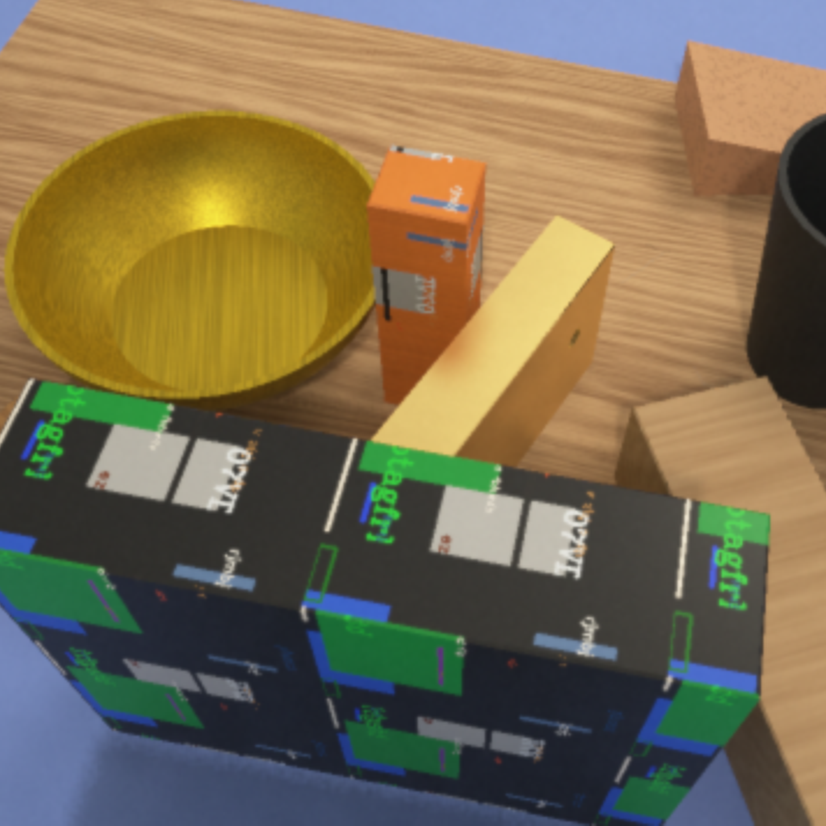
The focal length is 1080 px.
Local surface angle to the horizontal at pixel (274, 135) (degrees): 75
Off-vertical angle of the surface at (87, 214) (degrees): 33
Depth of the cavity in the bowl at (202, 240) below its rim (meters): 0.039
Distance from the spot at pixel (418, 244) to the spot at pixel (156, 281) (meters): 0.158
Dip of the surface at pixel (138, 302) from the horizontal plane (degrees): 0
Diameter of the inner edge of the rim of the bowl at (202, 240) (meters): 0.138
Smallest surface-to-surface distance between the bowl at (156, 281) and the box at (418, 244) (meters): 0.005
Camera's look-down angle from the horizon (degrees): 57
